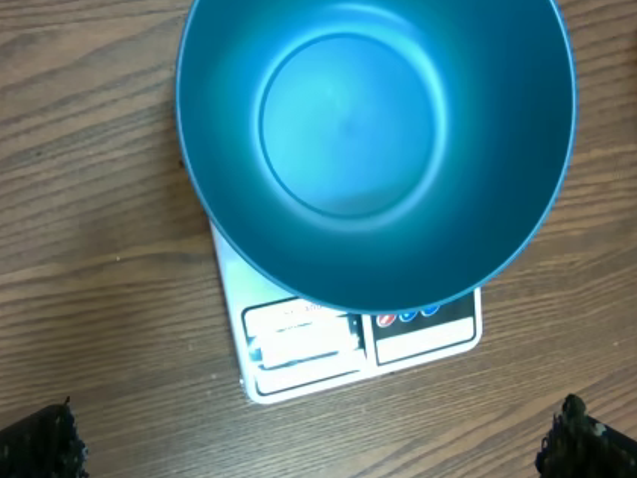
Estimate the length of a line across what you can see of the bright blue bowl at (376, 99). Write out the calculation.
Real span ≈ 16.1 cm
Edge pixels: (184, 149), (571, 149)
Apparent span = 571 − 184 = 387 px
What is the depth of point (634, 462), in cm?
7.4
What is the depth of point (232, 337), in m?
0.293
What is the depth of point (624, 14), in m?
0.330
